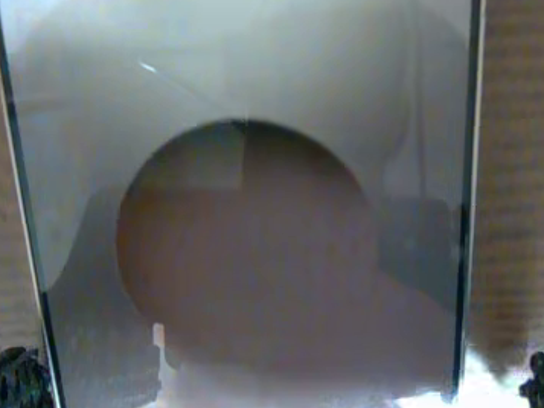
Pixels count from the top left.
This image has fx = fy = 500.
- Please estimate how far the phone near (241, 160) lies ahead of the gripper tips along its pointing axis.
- ~0.5 centimeters.
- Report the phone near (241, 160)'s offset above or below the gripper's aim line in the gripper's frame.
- Up: 4.3 centimeters.
